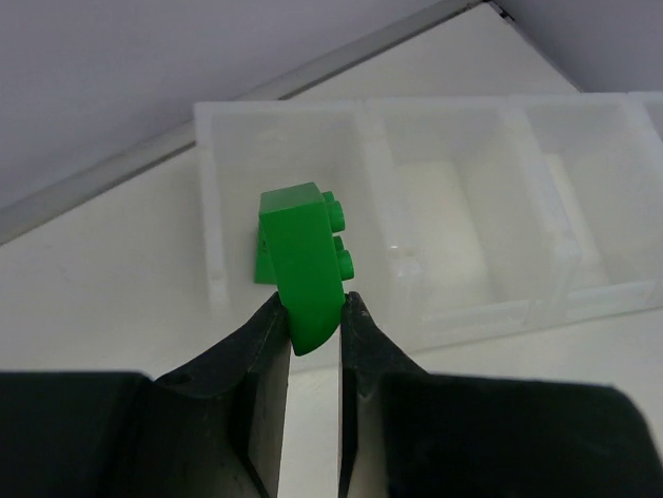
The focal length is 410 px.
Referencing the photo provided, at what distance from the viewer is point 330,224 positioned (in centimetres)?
12.0

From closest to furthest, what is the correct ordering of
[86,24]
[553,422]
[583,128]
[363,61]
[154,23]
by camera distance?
1. [553,422]
2. [86,24]
3. [154,23]
4. [583,128]
5. [363,61]

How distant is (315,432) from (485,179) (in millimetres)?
242

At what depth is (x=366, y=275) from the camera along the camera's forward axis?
301mm

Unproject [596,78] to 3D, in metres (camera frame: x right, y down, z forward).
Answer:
(0.317, -0.204, 0.496)

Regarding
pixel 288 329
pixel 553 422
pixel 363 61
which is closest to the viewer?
pixel 553 422

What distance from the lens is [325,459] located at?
279 mm

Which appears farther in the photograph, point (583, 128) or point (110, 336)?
point (583, 128)

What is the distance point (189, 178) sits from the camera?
1.093 ft

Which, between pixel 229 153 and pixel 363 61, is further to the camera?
pixel 363 61

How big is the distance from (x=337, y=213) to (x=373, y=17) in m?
0.391

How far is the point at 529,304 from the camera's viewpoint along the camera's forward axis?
0.302 meters

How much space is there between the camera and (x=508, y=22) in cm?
51.6

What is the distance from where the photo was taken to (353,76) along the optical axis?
411mm

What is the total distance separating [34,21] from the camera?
22.4 cm

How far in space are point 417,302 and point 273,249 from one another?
16.6 centimetres

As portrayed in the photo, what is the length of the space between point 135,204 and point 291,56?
20.5 centimetres

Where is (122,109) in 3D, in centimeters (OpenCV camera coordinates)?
(-16.1, -10.8, 31.5)

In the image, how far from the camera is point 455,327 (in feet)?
0.959

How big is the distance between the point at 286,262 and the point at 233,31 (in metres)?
0.276

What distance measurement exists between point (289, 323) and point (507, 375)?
0.860 feet

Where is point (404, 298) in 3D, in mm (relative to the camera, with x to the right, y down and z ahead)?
(46, 31, 260)

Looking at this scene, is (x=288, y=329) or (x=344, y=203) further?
(x=344, y=203)
